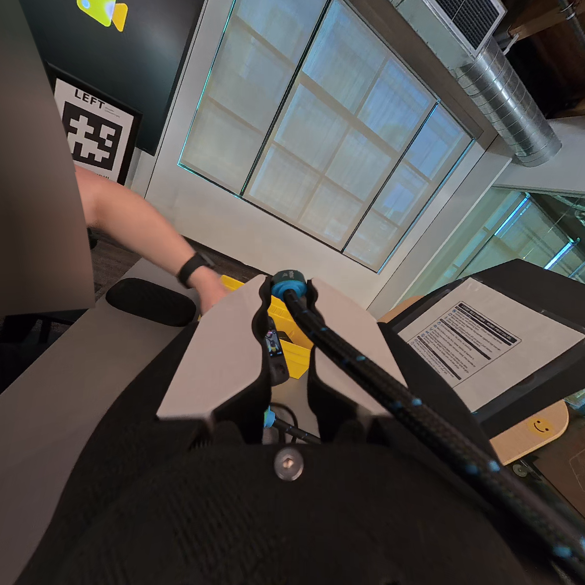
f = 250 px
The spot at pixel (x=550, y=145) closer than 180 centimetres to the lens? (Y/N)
N
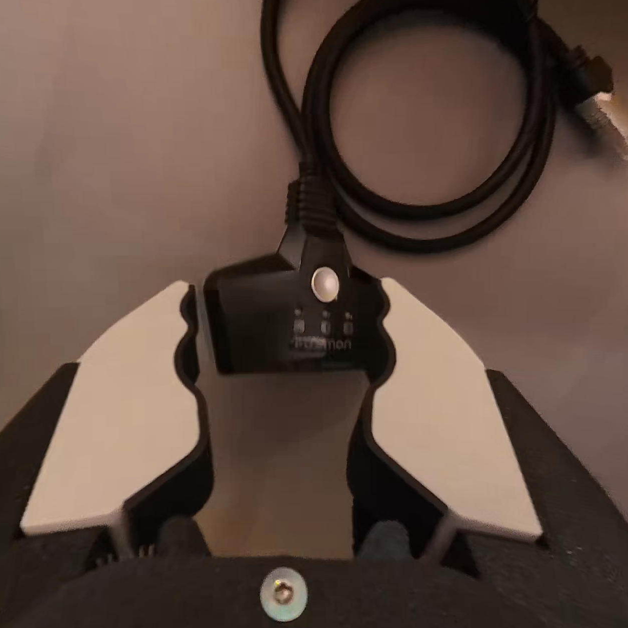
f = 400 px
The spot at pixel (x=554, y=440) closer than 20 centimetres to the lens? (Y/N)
Y
